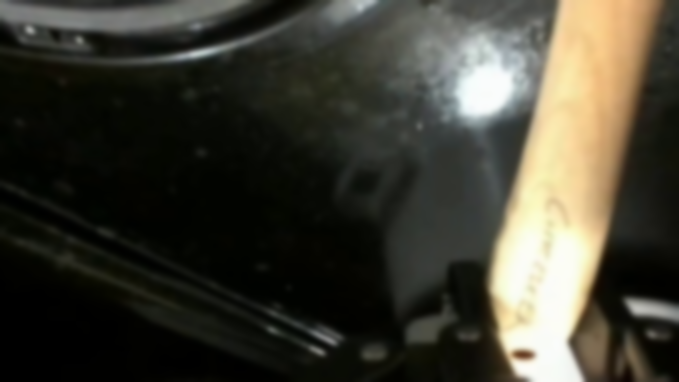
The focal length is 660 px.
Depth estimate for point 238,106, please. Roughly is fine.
10 inches
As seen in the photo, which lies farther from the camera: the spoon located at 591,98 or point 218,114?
point 218,114
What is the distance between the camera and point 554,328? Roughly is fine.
6 inches
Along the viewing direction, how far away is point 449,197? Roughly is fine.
12 inches
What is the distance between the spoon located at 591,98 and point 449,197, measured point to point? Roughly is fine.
7 inches
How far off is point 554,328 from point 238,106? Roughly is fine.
6 inches
